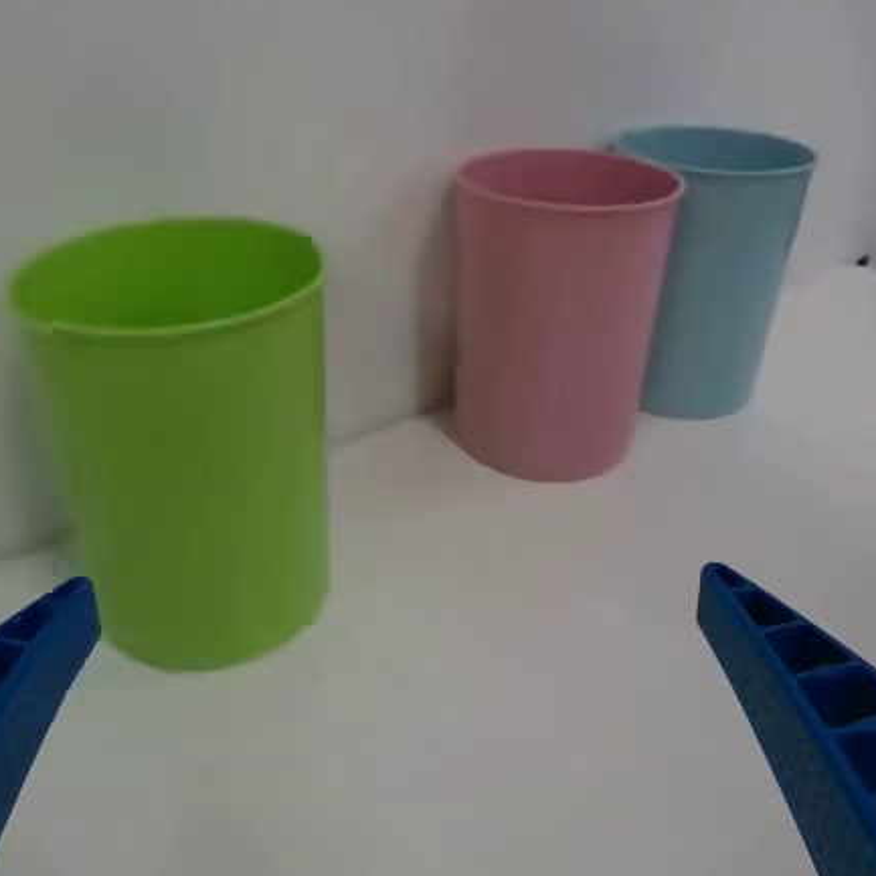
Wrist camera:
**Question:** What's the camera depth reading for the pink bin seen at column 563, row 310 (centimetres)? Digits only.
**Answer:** 54.9

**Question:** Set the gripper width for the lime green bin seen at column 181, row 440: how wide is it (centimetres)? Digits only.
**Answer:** 14.3

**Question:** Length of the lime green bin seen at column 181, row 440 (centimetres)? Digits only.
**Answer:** 26.2

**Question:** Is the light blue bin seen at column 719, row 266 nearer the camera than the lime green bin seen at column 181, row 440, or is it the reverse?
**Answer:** lime green bin

